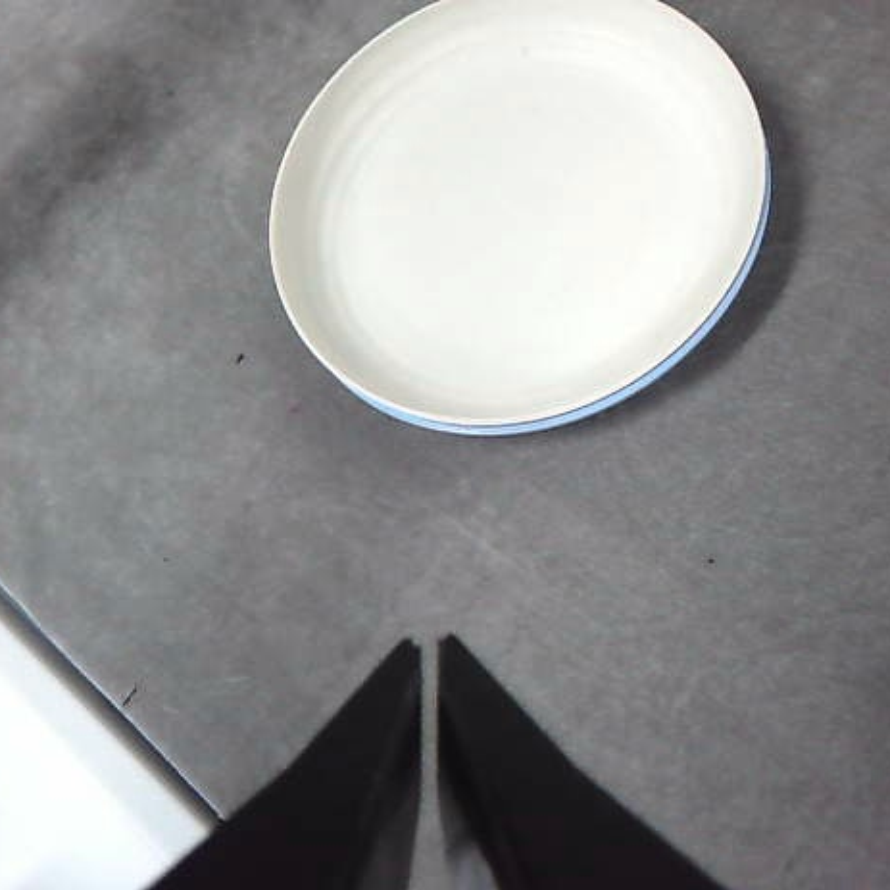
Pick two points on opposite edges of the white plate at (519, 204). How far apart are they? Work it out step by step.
Physical size ≈ 20.5 cm
Edges: (270, 218), (766, 218)
Apparent size = 766 - 270 = 496 px
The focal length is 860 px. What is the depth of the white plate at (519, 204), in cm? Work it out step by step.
Distance from the camera = focal length · physical size / apparent size = 860 · 20.5 / 496 = 35.5 cm
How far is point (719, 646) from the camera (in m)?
0.301
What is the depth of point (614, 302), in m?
0.347
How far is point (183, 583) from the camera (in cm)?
37.9
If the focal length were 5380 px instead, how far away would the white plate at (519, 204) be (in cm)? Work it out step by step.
Distance from the camera = focal length · physical size / apparent size = 5380 · 20.5 / 496 = 222.4 cm
